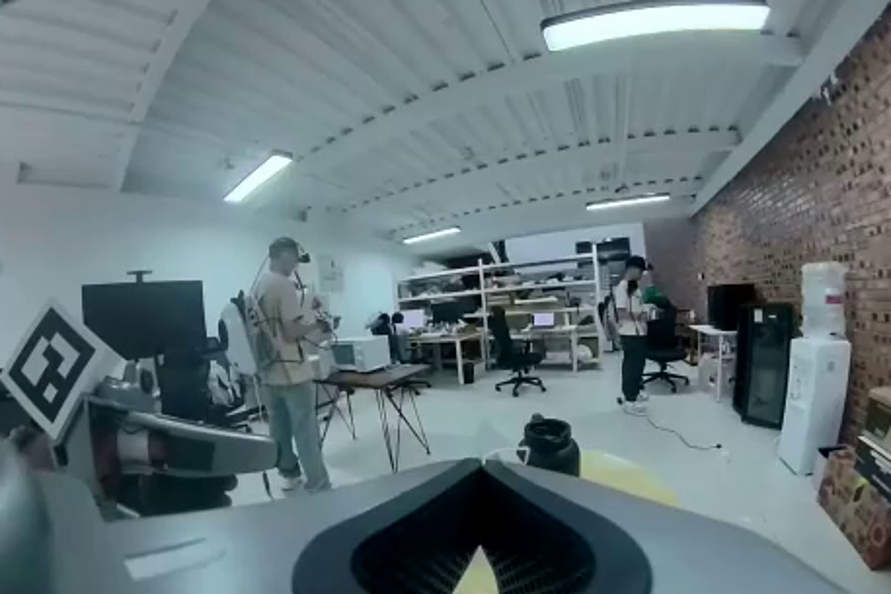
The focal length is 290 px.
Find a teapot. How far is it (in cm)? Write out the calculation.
Pixel: (546, 443)
Edges: (523, 437), (580, 451)
Span in pixels = sqrt((580 - 523)^2 + (451 - 437)^2) = 59 px
Real span: about 11.5 cm
Distance = focal length * real span / span in pixels = 290 * 11.5 / 59 = 56.5 cm
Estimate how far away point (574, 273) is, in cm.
488.8
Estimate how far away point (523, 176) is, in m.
3.788
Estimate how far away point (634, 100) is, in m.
2.114
